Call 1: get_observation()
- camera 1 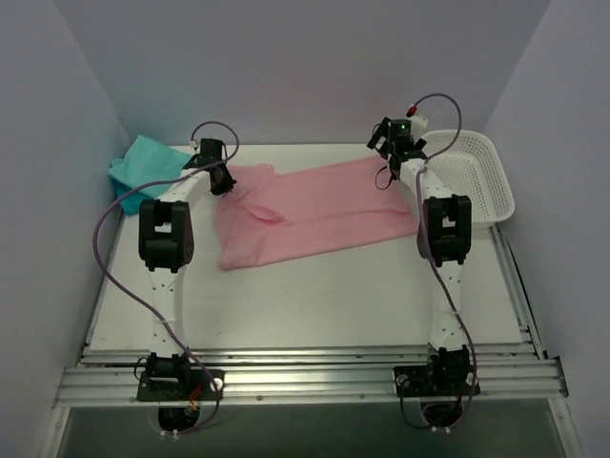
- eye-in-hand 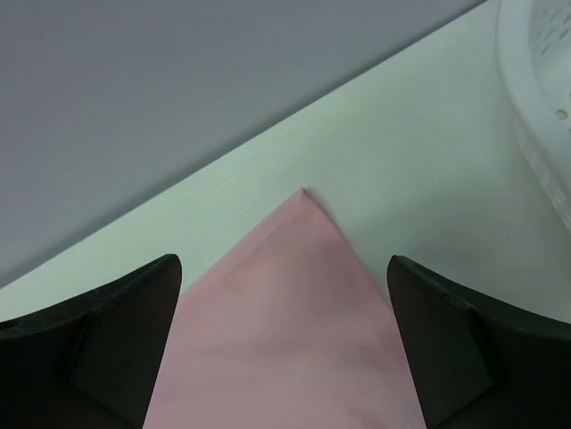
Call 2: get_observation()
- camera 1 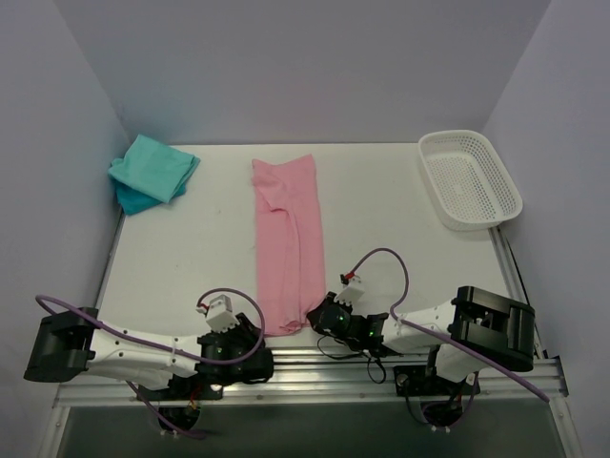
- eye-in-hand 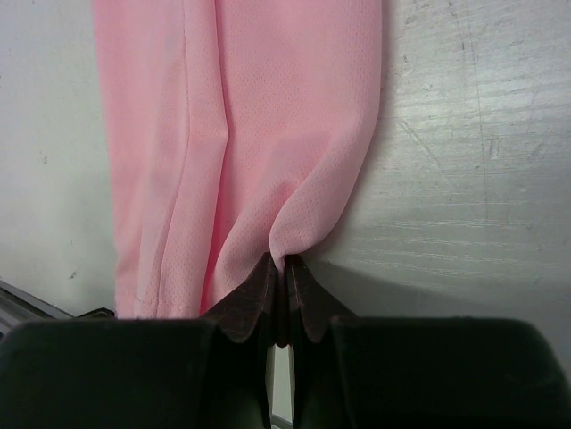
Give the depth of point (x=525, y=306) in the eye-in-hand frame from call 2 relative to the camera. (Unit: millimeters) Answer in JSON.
{"value_mm": 100}

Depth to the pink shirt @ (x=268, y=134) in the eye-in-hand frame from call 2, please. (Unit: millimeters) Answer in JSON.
{"value_mm": 148}

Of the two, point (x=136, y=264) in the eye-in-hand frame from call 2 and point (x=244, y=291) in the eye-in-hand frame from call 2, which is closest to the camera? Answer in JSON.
{"value": "point (x=244, y=291) in the eye-in-hand frame from call 2"}

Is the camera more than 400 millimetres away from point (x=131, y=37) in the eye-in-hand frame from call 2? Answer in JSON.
{"value": false}

